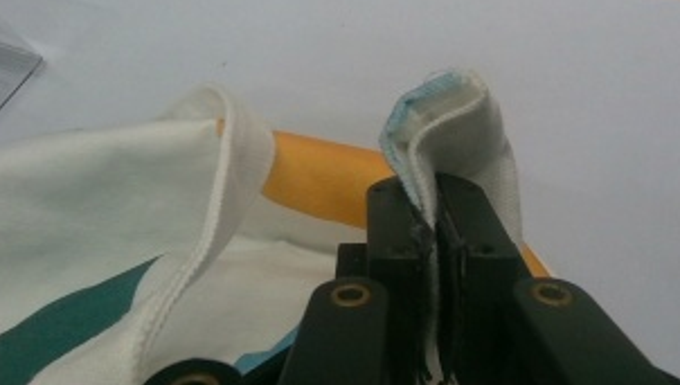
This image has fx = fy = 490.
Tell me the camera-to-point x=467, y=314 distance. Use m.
Roughly 0.078 m.
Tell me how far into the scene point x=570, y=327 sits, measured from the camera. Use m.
Approximately 0.062 m.
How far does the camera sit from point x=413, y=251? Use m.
Around 0.082 m.
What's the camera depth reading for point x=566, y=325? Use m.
The camera is 0.063 m from point x=566, y=325.
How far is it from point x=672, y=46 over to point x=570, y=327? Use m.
Just about 0.274 m.
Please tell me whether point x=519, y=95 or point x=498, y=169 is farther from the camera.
Point x=519, y=95.
